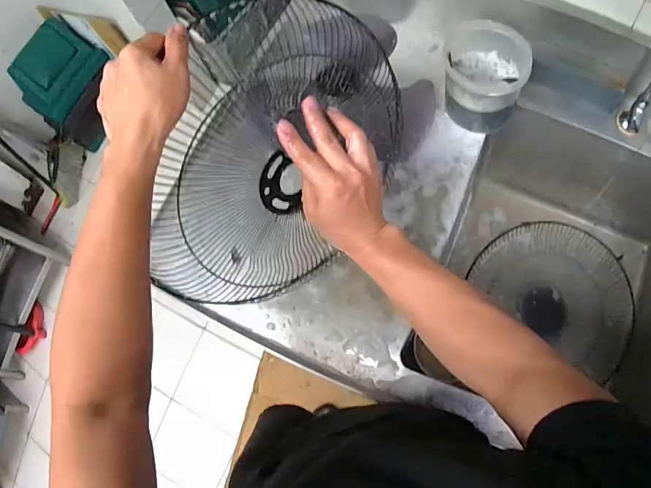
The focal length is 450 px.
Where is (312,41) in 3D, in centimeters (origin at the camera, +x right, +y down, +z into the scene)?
(-2.7, -38.8, 80.3)

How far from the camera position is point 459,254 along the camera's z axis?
0.984 m

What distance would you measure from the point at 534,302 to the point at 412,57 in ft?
1.926

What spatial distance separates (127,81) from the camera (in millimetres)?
350

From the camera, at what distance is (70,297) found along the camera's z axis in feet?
1.025

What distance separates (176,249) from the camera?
30.16 inches

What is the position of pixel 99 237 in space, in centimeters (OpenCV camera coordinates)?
(-18.1, -0.2, 32.9)

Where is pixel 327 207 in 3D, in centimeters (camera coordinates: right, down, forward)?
(0.2, -3.7, 46.2)

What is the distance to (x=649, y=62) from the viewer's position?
630mm

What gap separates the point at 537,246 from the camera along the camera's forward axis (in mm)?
960

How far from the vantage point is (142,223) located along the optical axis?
35.8 cm

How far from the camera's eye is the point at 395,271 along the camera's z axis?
464mm

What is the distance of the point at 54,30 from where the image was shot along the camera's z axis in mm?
1340
